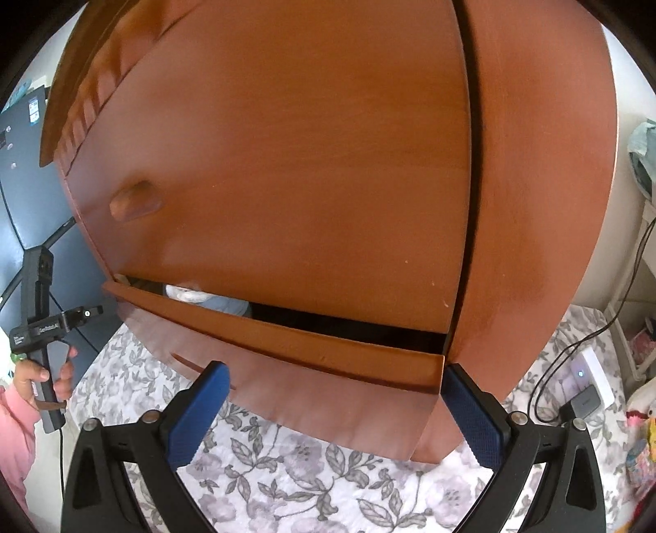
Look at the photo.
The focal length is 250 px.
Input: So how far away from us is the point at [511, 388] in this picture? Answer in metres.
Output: I'd say 0.107 metres.
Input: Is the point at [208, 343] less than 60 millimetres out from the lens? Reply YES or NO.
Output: NO
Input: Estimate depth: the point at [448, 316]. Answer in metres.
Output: Maybe 0.091 metres.
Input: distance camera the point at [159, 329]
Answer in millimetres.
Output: It's roughly 179 millimetres from the lens.
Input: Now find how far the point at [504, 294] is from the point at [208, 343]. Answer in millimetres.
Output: Approximately 156 millimetres.
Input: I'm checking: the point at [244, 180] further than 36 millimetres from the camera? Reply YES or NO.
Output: YES
